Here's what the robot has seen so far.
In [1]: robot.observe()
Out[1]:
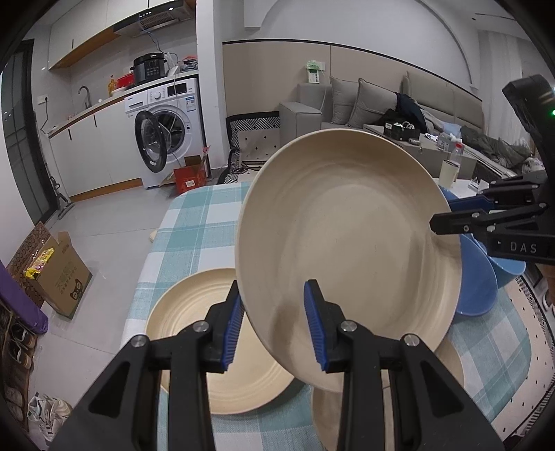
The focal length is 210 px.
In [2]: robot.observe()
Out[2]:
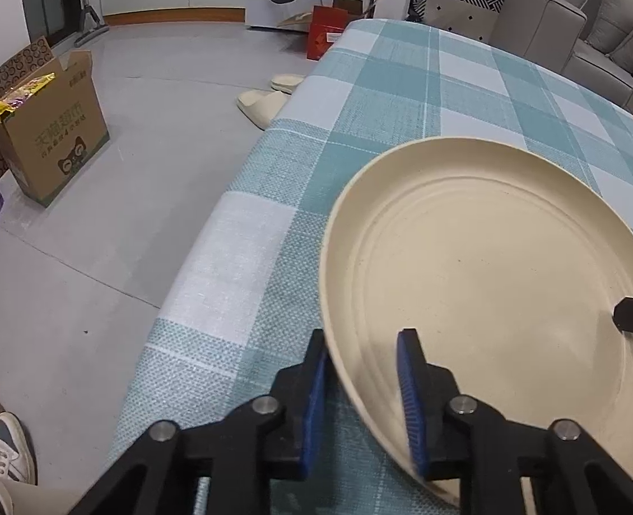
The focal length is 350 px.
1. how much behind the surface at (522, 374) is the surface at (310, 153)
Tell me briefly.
0.075 meters.
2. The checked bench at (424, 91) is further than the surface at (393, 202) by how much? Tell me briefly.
by 0.094 meters
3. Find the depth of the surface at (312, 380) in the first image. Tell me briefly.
The surface at (312, 380) in the first image sits about 0.101 meters away.
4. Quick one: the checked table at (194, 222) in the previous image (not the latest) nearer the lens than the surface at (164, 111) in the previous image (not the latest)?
yes
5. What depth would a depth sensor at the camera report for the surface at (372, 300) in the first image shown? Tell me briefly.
Roughly 0.146 meters from the viewpoint.
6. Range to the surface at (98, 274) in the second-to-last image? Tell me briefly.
The camera is 0.864 meters from the surface at (98, 274) in the second-to-last image.
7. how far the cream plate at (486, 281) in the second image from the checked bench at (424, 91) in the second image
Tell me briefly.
My estimate is 0.192 meters.
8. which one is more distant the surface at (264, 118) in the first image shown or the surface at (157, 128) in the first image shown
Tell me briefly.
I'd go with the surface at (264, 118) in the first image shown.
